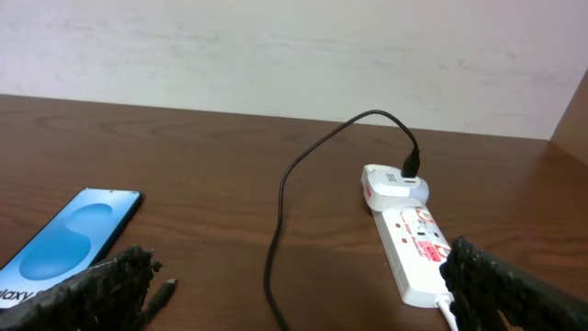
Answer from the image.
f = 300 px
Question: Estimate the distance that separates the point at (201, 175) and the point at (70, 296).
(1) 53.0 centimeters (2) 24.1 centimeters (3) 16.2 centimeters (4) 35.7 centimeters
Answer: (4) 35.7 centimeters

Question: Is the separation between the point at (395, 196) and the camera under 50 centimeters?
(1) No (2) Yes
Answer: (2) Yes

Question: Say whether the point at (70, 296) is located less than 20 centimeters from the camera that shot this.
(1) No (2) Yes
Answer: (2) Yes

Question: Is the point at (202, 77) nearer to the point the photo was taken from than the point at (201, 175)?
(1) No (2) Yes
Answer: (1) No

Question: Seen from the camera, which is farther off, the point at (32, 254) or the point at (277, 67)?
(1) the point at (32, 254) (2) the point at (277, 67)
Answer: (2) the point at (277, 67)

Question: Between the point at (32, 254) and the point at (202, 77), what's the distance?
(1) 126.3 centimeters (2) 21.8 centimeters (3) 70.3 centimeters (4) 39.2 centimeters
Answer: (4) 39.2 centimeters

